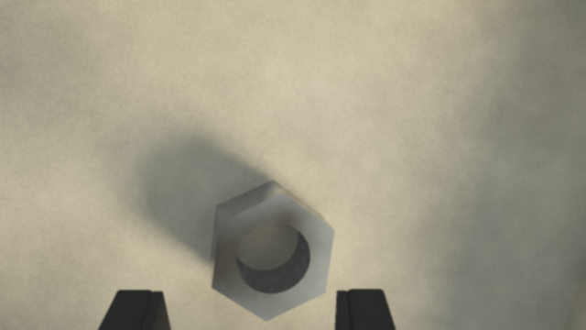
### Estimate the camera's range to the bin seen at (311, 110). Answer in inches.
6.0 inches, roughly.

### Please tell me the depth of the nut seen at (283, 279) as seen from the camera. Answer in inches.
About 5.9 inches.

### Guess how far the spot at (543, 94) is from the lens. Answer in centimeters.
Estimated at 16.6 centimeters.

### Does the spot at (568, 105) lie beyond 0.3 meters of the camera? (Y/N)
N

